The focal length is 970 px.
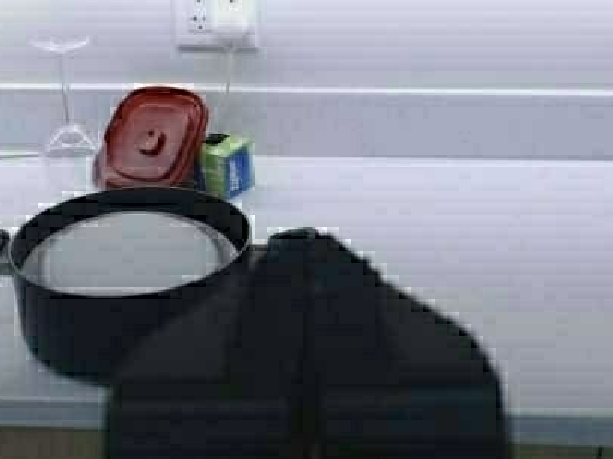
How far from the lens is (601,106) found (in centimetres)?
125.4

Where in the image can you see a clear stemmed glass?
[64,98]

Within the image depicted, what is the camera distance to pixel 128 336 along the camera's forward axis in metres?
0.82

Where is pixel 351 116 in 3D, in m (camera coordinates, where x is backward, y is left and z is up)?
(-1.290, -0.060, 0.151)

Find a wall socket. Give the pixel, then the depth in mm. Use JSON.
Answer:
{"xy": [214, 23], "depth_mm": 1264}

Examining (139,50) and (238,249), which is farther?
(139,50)

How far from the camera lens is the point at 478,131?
1.28m

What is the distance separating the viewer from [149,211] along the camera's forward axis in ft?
3.26

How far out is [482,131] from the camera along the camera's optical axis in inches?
50.54

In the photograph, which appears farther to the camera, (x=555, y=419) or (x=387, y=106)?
(x=387, y=106)

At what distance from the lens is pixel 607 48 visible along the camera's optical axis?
123.2cm

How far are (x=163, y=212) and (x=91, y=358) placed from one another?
20.5cm

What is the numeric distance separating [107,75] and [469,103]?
0.48 meters

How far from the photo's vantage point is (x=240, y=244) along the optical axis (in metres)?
0.93

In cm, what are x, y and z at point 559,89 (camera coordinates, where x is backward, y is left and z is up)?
(-126.0, -33.3, 18.5)

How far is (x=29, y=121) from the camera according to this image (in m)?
1.32

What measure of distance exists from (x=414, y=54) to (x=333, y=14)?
0.388ft

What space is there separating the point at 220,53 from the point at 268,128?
0.386 ft
